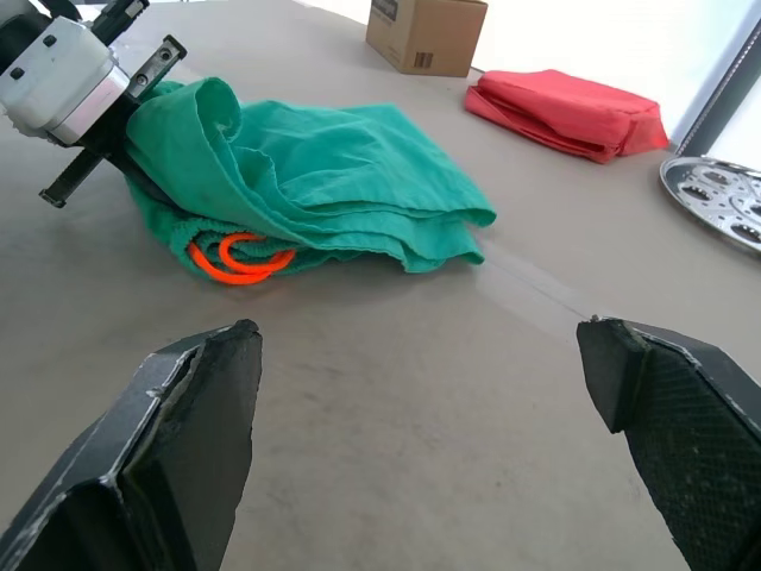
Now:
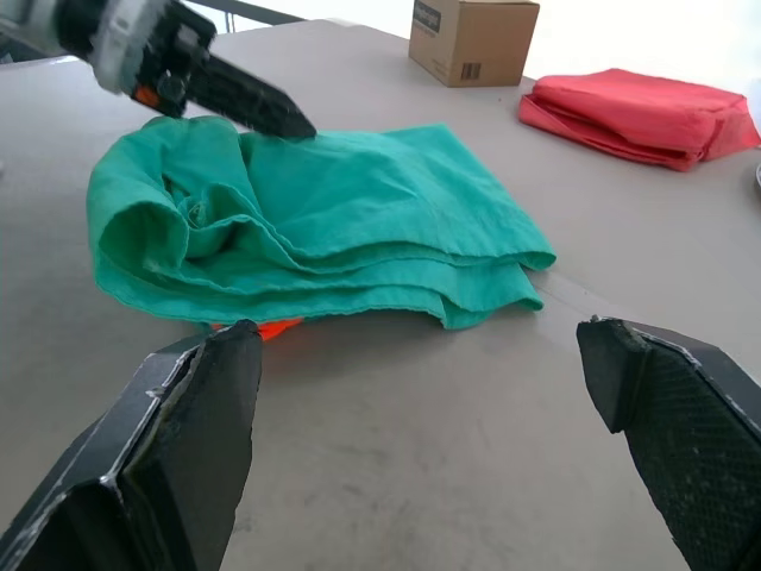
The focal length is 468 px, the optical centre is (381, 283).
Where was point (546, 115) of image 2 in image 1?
[488, 106]
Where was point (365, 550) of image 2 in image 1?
[329, 435]
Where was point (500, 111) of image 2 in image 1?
[448, 99]
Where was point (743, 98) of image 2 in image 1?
[657, 105]
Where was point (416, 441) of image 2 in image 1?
[370, 360]
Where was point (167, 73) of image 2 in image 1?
moved
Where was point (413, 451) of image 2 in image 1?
[367, 366]
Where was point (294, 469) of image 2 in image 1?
[268, 377]
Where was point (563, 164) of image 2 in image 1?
[501, 150]
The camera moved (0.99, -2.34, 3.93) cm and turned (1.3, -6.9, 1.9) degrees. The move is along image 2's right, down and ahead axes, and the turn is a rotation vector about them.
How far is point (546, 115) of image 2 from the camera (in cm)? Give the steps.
In image 1: (488, 106)
Lens distortion: small
With the camera's turn undone = (488, 106) rotated by (-1.3, 6.9, -1.9) degrees = (542, 108)
Parallax in y = 108 - 115 = -7 px, too small to triangulate
Estimated depth ≈ 50.1 cm
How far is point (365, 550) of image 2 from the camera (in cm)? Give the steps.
In image 1: (329, 435)
Lens distortion: small
With the camera's turn undone = (329, 435) rotated by (-1.3, 6.9, -1.9) degrees = (391, 447)
Parallax in y = 447 - 550 = -103 px
Pixels from centre = 447 - 283 = 164 px
Depth = (focal length · move down - pixels from centre · move ahead) / parallax = (468 · (-2.34) - 164 · 3.93) / (-103) = (-1095.12 - 644.52) / (-103) = -1739.64 / (-103) = 16.9 cm
